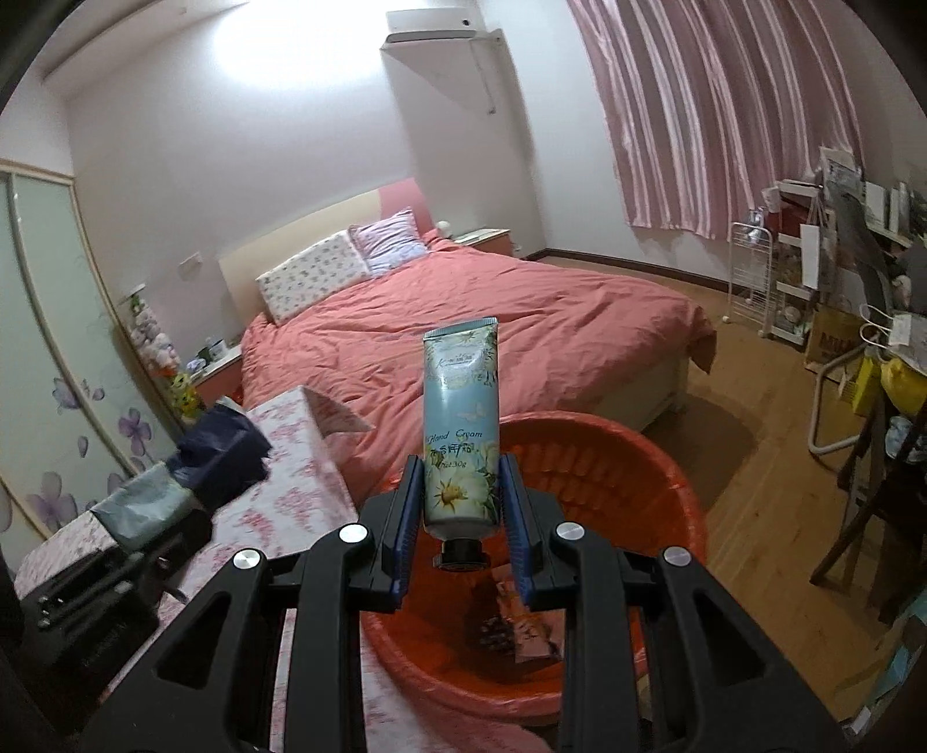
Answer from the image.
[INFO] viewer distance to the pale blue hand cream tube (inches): 5
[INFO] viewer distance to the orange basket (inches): 13
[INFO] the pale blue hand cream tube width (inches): 1
